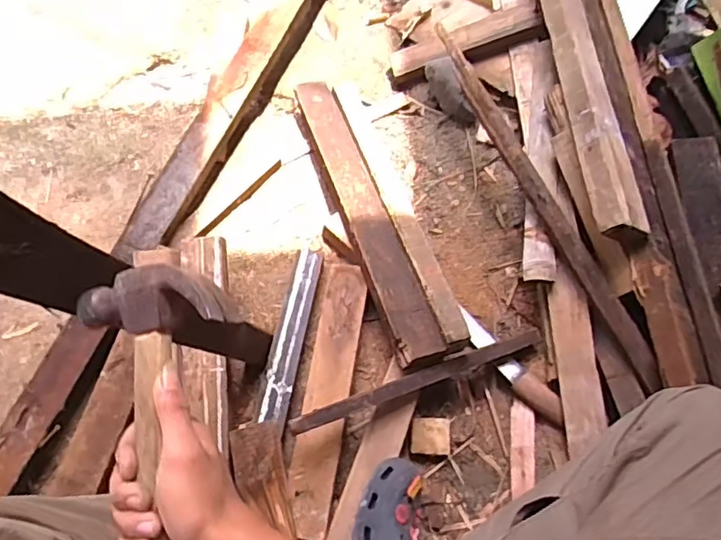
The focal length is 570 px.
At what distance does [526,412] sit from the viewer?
83.6cm

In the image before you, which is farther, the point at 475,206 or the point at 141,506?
the point at 475,206

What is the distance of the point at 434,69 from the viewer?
3.333 ft

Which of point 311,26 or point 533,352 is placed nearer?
point 533,352

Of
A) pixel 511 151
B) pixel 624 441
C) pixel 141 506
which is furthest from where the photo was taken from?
pixel 511 151

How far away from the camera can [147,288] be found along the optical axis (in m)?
0.399

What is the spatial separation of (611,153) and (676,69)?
0.373 metres

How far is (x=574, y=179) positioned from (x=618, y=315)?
211 millimetres

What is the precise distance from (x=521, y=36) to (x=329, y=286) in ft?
1.916

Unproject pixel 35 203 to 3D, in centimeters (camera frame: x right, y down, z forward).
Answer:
(-56.5, -11.6, 98.4)

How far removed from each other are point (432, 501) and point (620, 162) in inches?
21.43

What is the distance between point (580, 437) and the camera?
77.9 cm

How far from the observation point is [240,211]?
972mm

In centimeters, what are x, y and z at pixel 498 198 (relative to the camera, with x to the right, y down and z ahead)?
(24.0, -12.4, 98.5)

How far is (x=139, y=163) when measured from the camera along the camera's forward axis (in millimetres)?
1009

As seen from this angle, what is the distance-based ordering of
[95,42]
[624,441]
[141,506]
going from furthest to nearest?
[95,42]
[624,441]
[141,506]

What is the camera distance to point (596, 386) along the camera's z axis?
2.587 feet

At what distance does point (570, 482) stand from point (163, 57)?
1045mm

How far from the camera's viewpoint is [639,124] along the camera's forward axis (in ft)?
2.869

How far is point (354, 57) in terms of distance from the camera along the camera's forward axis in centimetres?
112.8

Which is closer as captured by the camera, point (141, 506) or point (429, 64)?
point (141, 506)

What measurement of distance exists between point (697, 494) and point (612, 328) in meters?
0.316

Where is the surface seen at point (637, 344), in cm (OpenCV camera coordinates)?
(37.0, 9.9, 75.6)
